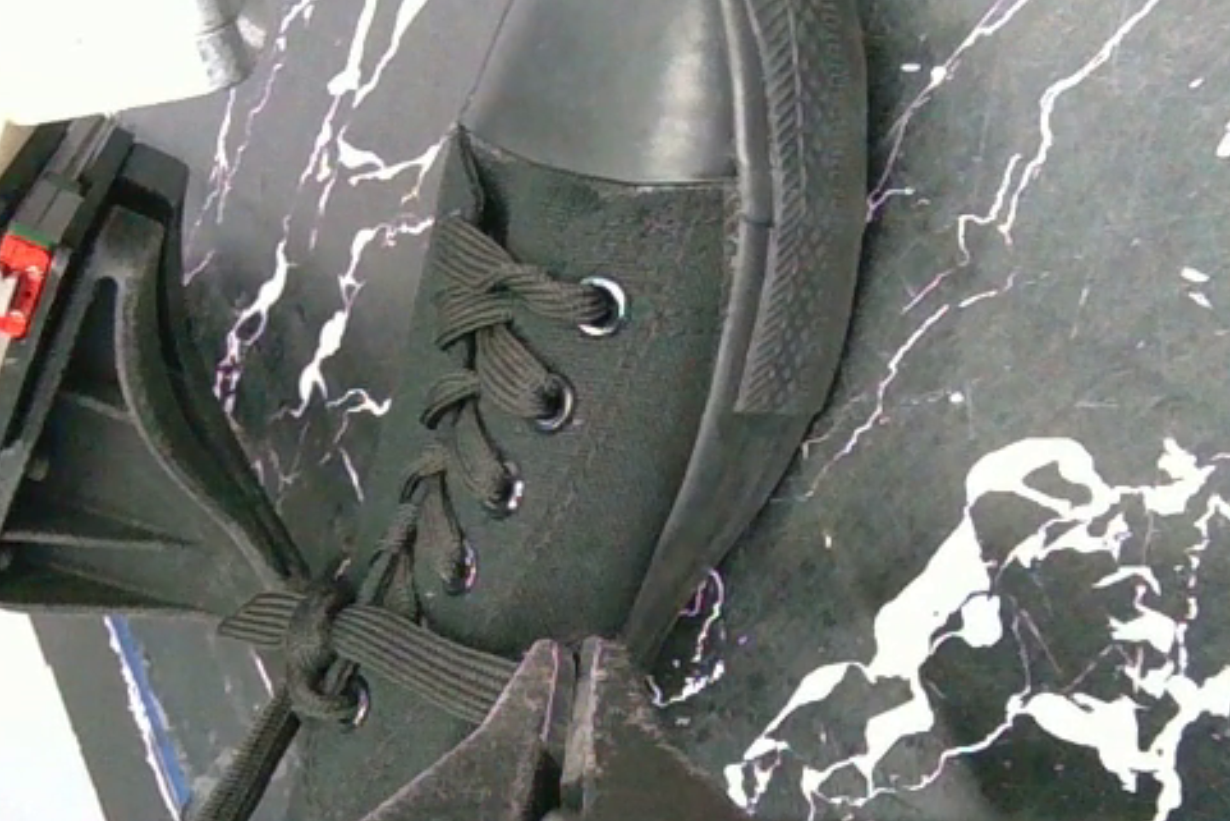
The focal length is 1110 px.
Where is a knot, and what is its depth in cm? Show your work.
Position in the image: (320, 689)
Opposite edges: (313, 585), (326, 720)
Apparent size = √((326 − 313)² + (720 − 585)²) = 136 px
Physical size ≈ 2.4 cm
Depth = focal length × physical size ÷ apparent size = 1110 × 2.4 ÷ 136 = 19.6 cm
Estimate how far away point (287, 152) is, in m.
0.309
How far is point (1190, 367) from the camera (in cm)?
15.5
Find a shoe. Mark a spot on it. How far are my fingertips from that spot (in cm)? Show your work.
Where the fingertips would meet: pixel (577, 664), depth ≈ 14.9 cm
Shoe: pixel (653, 187), depth ≈ 16.6 cm
Forward = object depth − fingertip depth = 16.6 − 14.9 = 1.7 cm
Right of the fingertips ≈ 1.0 cm
Down from the fingertips ≈ -6.9 cm
Distance = √(forward² + right² + down²) = √(1.7² + 1.0² + (-6.9)²) = 7.2 cm
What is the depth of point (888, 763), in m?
0.188
